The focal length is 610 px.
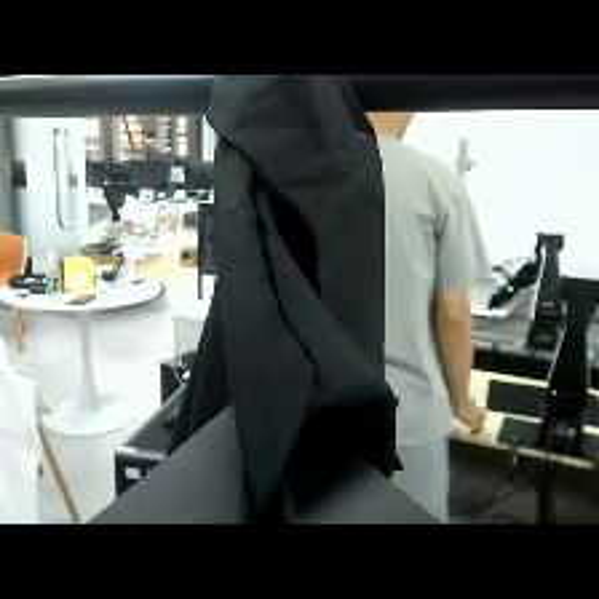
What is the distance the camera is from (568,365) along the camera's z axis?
1.460 m

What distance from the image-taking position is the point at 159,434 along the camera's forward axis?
1.911 m

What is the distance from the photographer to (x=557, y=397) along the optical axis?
4.834 feet

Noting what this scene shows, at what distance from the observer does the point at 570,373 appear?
145.8cm

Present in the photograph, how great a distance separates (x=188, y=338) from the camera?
3.144 m
